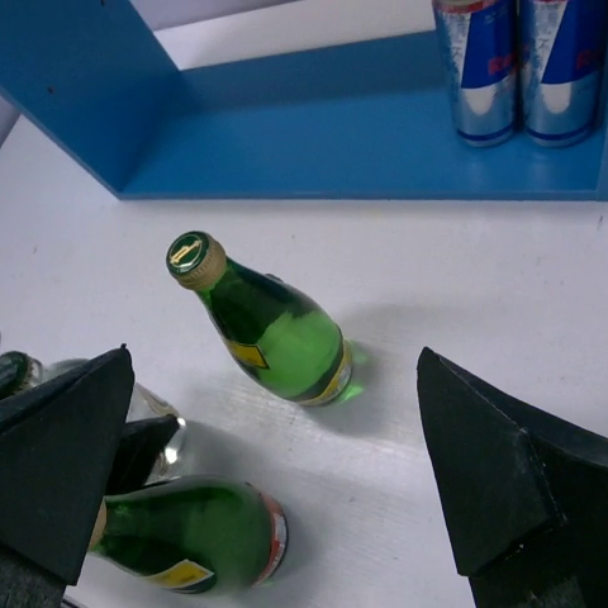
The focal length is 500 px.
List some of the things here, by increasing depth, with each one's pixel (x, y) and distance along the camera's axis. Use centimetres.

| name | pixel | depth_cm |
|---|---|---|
| green glass bottle | [188, 535] | 25.7 |
| green glass bottle | [274, 331] | 28.8 |
| blue silver can | [476, 38] | 31.8 |

